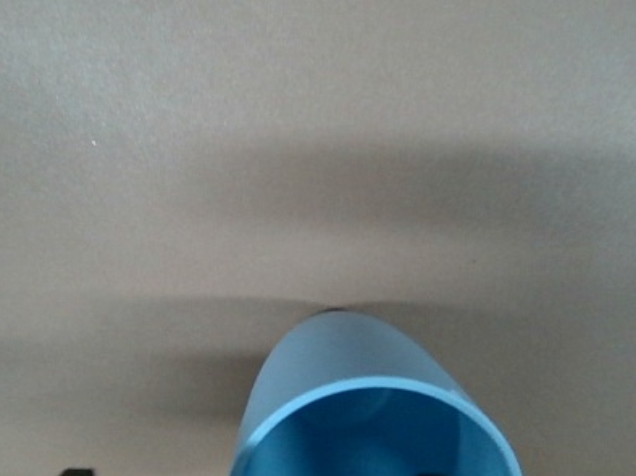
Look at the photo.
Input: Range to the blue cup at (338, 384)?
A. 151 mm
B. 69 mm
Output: A.
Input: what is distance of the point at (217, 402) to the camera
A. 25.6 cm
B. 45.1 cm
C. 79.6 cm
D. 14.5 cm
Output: A.
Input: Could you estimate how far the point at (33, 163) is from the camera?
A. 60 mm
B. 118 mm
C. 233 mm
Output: C.
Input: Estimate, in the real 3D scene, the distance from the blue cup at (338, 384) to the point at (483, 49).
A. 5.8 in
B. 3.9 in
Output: A.
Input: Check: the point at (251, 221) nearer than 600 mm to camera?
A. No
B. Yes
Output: B.
